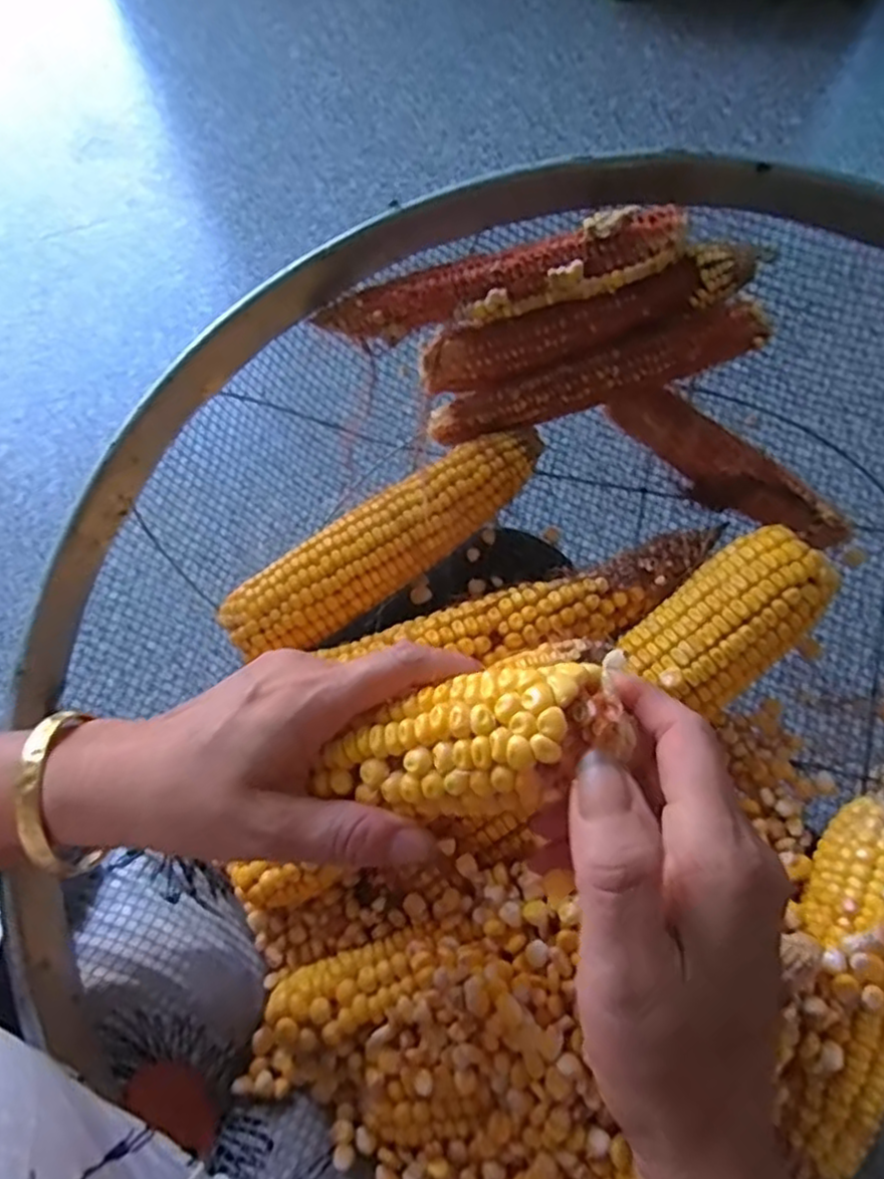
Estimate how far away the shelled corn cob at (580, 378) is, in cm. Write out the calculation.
Edge pixels: (431, 438), (766, 317)
Real size ≈ 18.4 cm
Size in pixels = √((766 − 431)² + (438 − 317)²) = 356 px
Focal length ≈ 700 px
Depth = focal length × real size ÷ size in pixels = 700 × 18.4 ÷ 356 = 36.2 cm
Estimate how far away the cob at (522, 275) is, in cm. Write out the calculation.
Edge pixels: (326, 330), (685, 215)
Real size ≈ 18.5 cm
Size in pixels = √((685 − 326)² + (330 − 215)²) = 377 px
Depth = focal length × real size ÷ size in pixels = 700 × 18.5 ÷ 377 = 34.4 cm
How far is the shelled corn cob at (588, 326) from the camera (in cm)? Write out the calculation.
Edge pixels: (422, 374), (755, 264)
Real size ≈ 17.6 cm
Size in pixels = √((755 − 422)² + (374 − 264)²) = 351 px
Depth = focal length × real size ÷ size in pixels = 700 × 17.6 ÷ 351 = 35.1 cm
